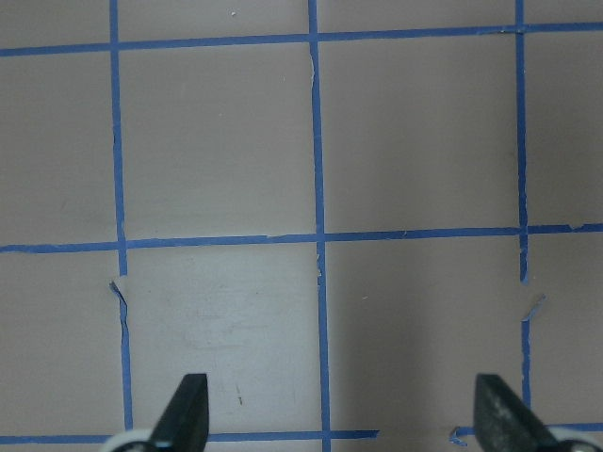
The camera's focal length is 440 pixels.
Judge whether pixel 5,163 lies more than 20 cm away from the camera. Yep.
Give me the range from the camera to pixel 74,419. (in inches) 21.1 in.
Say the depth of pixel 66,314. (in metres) 0.532 m.
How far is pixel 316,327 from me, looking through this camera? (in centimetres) 52.6 cm.
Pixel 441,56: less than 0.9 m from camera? Yep.
